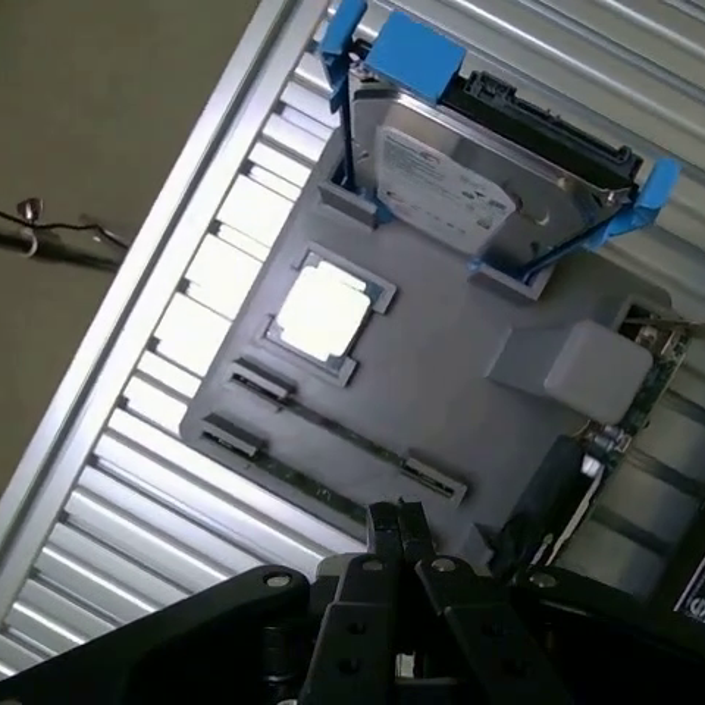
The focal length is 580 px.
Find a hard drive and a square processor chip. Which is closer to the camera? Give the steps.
Hard drive: at (492, 184), depth ≈ 20.7 cm
Square processor chip: at (320, 312), depth ≈ 31.7 cm
Comparison: 20.7 < 31.7
Closer to the camera: hard drive
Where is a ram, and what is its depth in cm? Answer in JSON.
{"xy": [345, 431], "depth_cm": 32.9}
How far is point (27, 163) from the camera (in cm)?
122.1
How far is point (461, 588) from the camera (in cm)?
10.3
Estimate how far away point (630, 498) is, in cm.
33.6
